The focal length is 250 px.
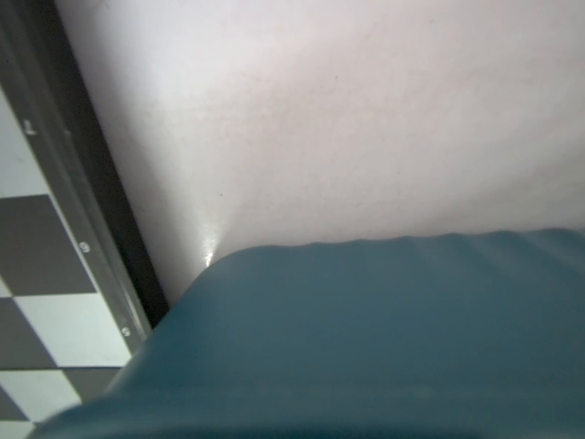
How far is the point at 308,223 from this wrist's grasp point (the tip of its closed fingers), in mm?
45

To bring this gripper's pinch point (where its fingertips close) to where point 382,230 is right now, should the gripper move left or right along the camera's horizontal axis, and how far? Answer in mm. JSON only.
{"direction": "right", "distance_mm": 32}

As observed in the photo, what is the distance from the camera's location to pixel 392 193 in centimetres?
8.6

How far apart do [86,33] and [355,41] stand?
8.2 cm

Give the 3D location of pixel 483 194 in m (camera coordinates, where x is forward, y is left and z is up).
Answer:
(0.083, -0.066, 0.008)

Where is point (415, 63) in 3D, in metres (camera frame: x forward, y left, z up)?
(0.069, -0.036, 0.043)

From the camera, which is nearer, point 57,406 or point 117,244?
point 117,244

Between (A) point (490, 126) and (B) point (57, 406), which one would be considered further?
(B) point (57, 406)

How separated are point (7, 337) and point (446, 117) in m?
0.184

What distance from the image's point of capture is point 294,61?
72 millimetres

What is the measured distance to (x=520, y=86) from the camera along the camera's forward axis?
0.225 ft

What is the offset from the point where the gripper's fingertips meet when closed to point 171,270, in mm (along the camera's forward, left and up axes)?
(13, 54, 25)

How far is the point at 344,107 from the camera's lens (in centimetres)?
7.6

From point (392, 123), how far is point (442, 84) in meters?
0.017

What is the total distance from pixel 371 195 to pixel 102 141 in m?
0.094

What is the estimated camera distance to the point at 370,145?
0.080 meters

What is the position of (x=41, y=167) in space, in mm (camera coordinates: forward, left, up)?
(72, 72, 14)

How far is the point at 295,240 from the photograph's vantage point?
9.8cm

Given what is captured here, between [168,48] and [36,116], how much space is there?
0.039m

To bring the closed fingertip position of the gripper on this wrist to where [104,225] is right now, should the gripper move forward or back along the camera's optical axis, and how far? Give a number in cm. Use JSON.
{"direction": "back", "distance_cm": 1.8}

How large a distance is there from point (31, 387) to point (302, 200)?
0.148m

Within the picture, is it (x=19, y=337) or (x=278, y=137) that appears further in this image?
(x=19, y=337)

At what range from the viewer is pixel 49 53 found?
6.2cm

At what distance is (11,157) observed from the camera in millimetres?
72

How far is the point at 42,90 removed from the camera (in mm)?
63
